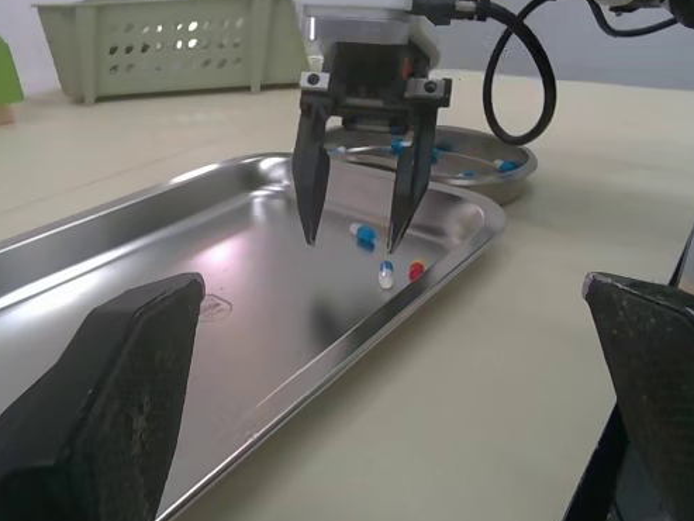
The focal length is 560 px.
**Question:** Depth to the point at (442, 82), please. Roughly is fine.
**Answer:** About 0.28 m.

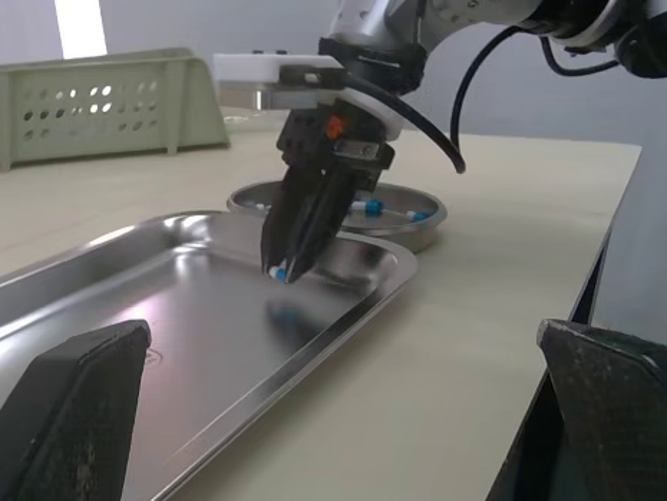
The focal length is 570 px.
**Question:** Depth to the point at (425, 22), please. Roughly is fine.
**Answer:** About 0.35 m.

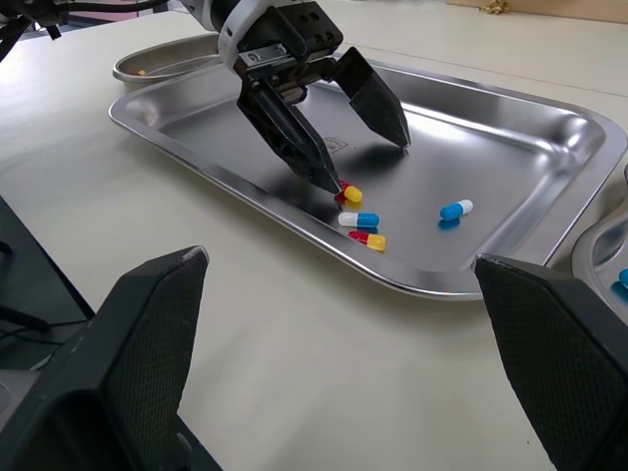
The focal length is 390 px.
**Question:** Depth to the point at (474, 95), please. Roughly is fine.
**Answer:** About 0.28 m.

